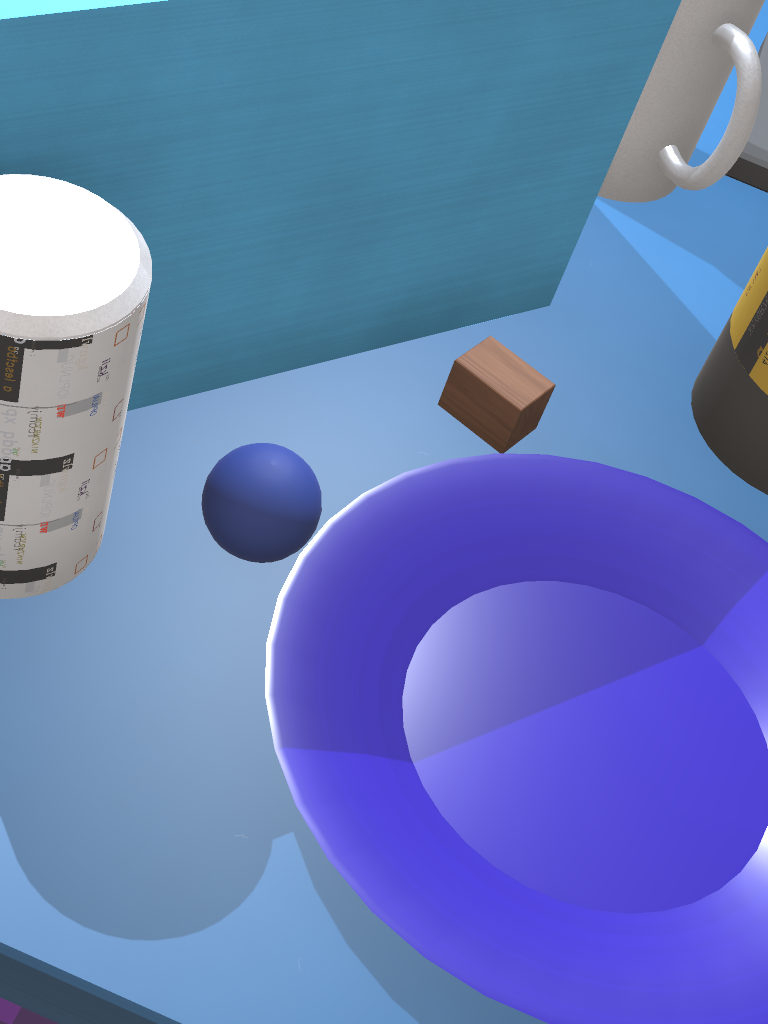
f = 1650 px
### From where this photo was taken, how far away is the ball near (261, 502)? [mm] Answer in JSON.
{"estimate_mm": 528}

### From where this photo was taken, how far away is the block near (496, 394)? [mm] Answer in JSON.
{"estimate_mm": 606}

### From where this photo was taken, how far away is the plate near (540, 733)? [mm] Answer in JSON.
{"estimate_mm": 535}

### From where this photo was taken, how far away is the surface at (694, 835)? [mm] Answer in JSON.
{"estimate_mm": 524}

